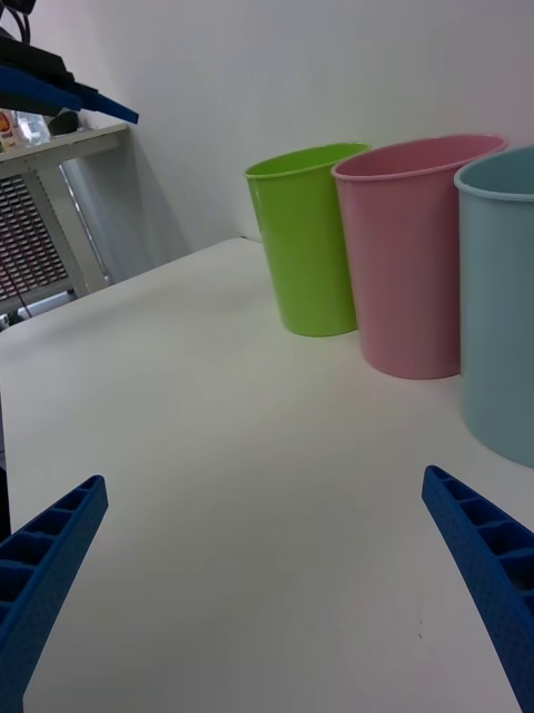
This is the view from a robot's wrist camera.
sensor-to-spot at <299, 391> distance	50.3 centimeters
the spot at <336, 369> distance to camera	52.5 centimeters
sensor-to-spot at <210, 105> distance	89.7 centimeters
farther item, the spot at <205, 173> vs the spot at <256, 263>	the spot at <205, 173>
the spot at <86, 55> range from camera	128.6 centimeters
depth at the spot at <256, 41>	70.2 centimeters
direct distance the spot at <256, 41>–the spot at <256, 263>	36.9 centimeters
